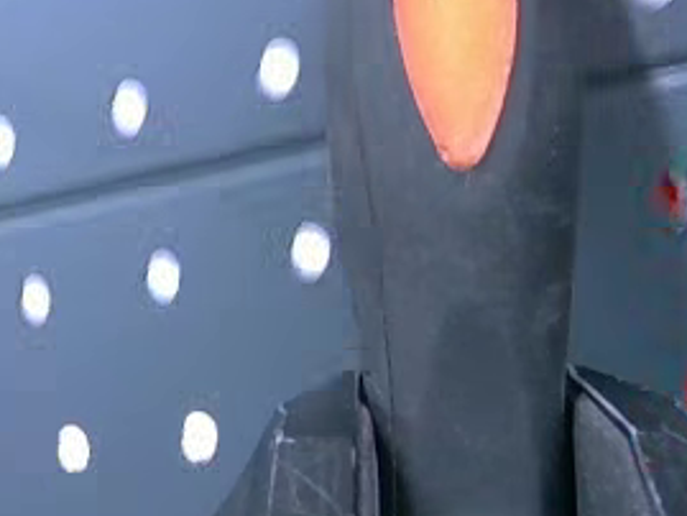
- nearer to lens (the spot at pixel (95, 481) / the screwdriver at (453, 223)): The screwdriver at (453, 223).
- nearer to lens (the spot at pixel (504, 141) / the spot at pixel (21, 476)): The spot at pixel (504, 141).
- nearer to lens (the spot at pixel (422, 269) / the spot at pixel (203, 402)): The spot at pixel (422, 269).
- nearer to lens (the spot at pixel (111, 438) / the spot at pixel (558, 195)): The spot at pixel (558, 195).
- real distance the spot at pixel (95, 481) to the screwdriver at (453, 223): 10.4 centimeters.
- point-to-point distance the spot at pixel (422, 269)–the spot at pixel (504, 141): 1.3 centimeters.
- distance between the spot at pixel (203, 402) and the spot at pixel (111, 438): 2.0 centimeters.
